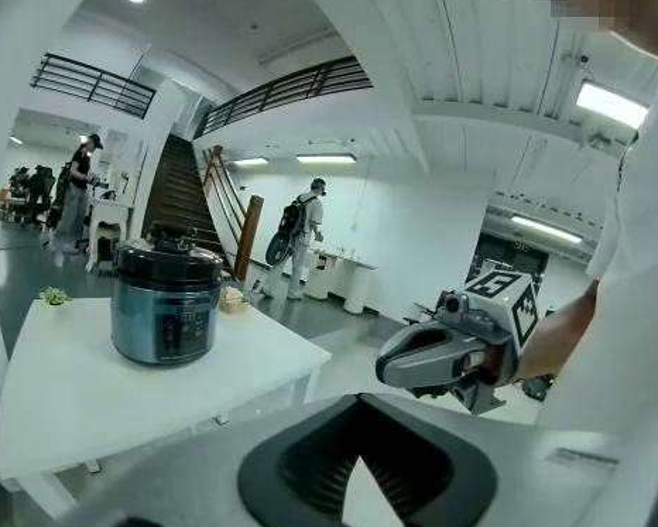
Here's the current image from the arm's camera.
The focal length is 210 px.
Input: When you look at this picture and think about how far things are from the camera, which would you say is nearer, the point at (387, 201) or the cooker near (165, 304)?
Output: cooker near (165, 304)
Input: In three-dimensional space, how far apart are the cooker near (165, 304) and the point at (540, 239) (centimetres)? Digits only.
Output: 577
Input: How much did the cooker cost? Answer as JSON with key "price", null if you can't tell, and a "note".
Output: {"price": null, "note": "The photo doesn't show what it cost."}
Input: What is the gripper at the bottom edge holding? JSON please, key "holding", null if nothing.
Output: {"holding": null}
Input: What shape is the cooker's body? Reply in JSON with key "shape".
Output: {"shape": "cylindrical"}
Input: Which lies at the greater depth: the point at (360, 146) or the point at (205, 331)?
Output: point at (360, 146)
